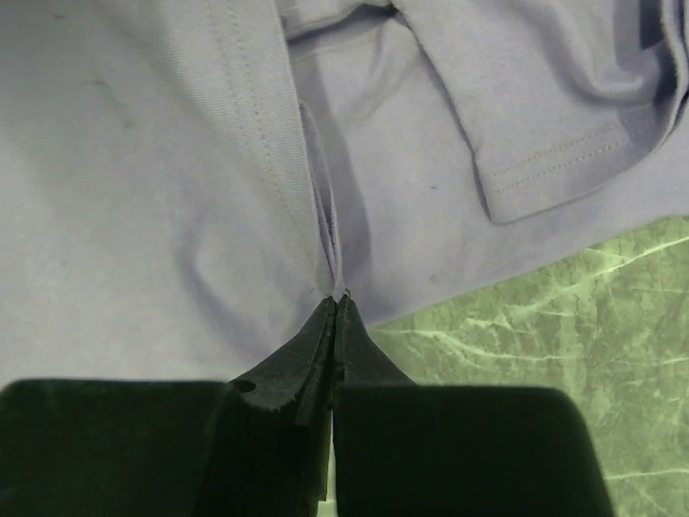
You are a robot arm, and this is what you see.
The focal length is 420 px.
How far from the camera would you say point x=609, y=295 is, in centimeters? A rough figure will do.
19 cm

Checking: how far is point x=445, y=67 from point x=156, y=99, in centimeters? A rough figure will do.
10 cm

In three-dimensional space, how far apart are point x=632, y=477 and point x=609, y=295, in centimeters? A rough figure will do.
12 cm

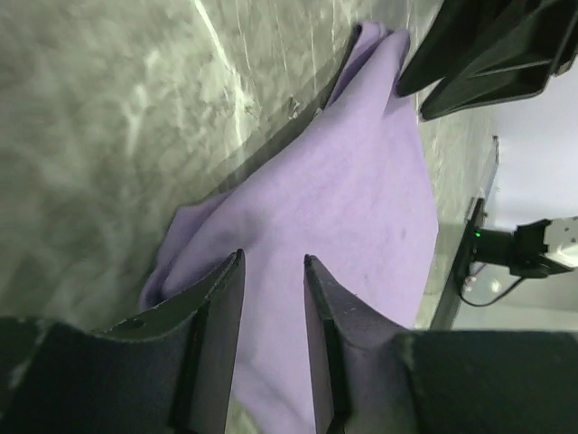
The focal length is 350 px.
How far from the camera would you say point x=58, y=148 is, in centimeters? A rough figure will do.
11 cm

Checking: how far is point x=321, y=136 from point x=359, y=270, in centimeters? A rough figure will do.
11 cm

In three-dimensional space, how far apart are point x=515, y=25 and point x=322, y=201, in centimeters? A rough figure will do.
14 cm

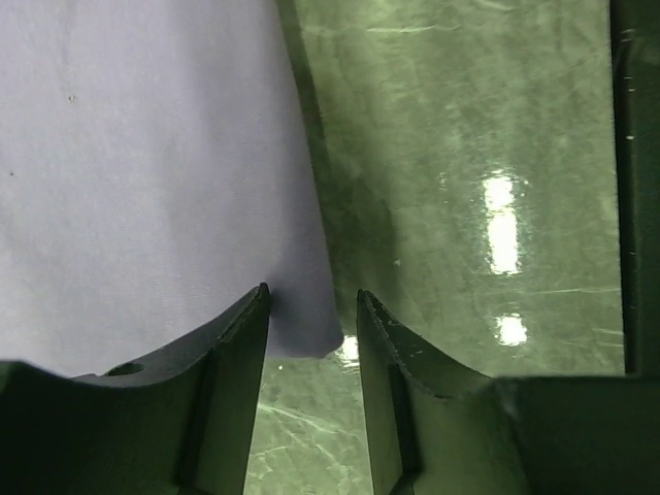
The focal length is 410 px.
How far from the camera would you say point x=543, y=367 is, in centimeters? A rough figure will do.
16 cm

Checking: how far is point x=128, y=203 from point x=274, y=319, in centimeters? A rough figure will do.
8 cm

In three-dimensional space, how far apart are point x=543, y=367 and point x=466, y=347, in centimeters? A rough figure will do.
3 cm

